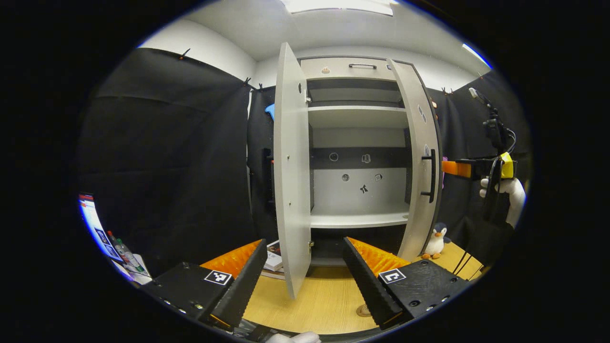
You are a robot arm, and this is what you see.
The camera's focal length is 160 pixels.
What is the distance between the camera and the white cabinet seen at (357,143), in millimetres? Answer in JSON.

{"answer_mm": 684}

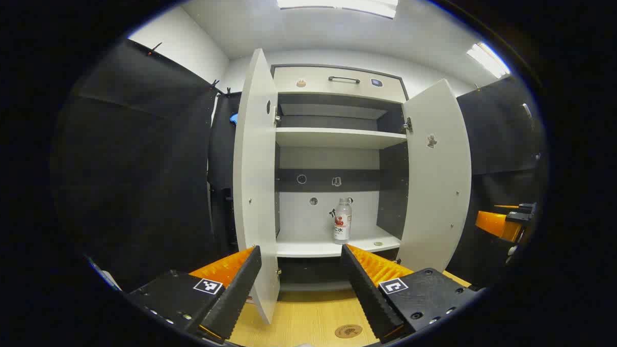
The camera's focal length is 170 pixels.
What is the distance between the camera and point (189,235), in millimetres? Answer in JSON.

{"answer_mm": 721}

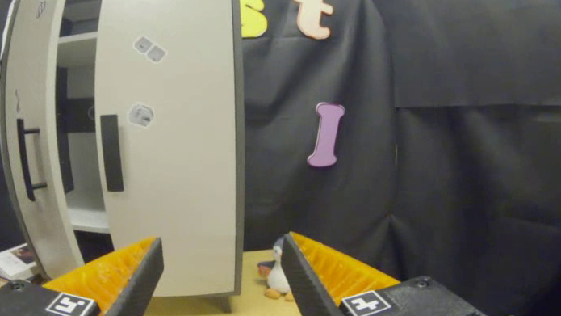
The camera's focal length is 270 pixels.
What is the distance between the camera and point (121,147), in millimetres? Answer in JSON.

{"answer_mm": 369}

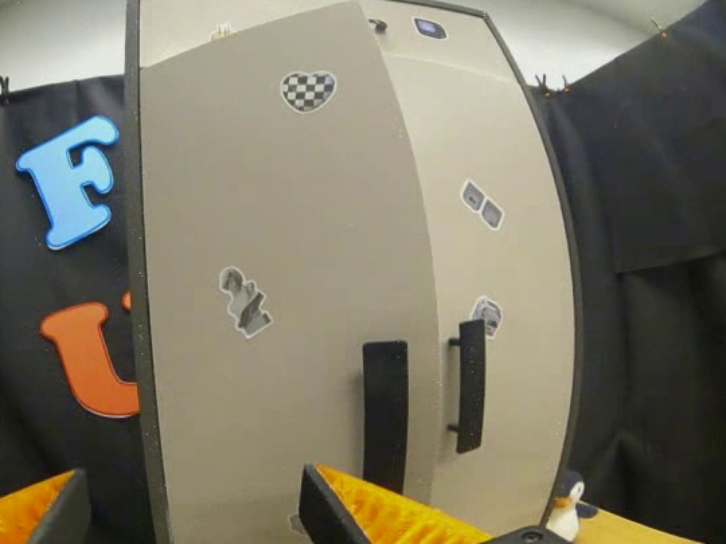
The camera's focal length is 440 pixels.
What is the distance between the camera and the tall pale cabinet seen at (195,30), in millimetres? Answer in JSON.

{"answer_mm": 401}

